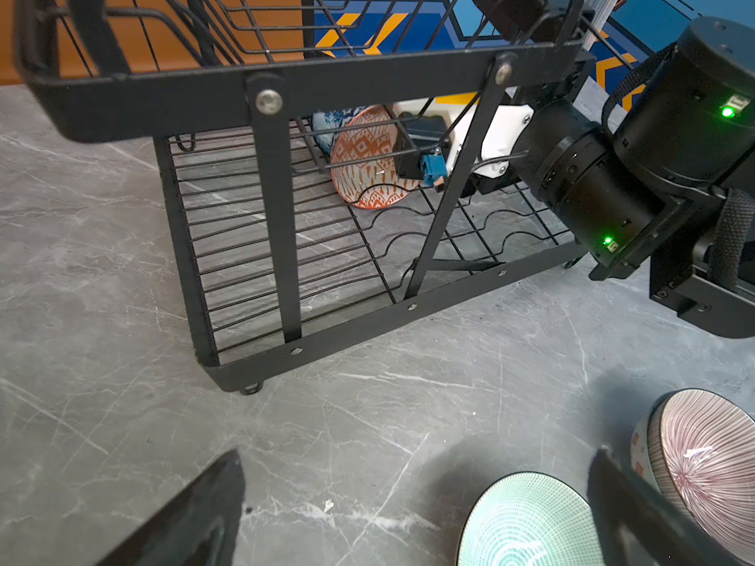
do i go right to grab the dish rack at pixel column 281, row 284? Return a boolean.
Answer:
False
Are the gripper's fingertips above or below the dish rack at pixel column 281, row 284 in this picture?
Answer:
Below
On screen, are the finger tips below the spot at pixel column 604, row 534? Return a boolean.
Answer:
False
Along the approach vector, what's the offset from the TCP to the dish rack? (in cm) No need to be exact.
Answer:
11 cm
